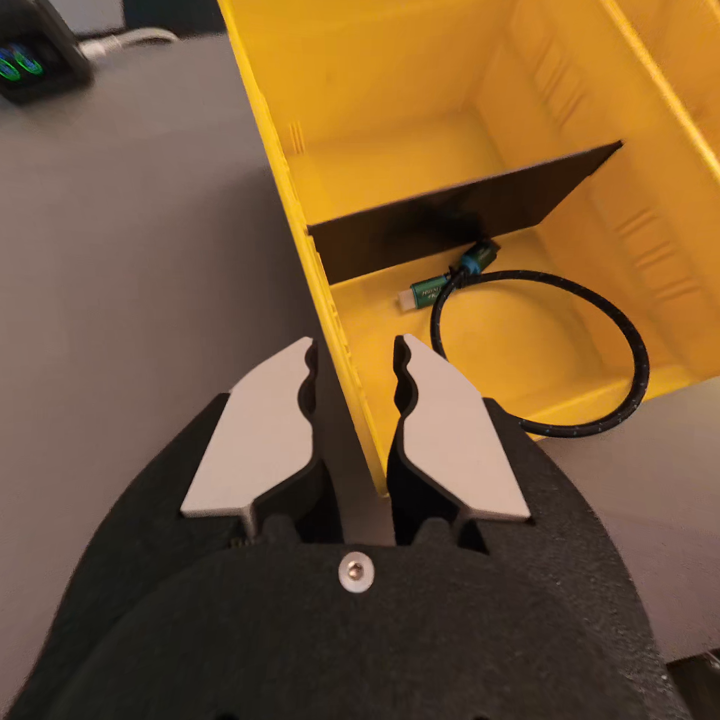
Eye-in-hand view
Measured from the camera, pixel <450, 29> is 0.22 m away.
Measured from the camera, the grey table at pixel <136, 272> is 0.24 m away.
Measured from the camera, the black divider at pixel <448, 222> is 0.20 m away.
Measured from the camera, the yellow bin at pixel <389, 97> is 0.25 m away.
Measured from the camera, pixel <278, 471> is 0.07 m away.
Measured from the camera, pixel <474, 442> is 0.08 m away.
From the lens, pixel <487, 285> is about 0.25 m away.
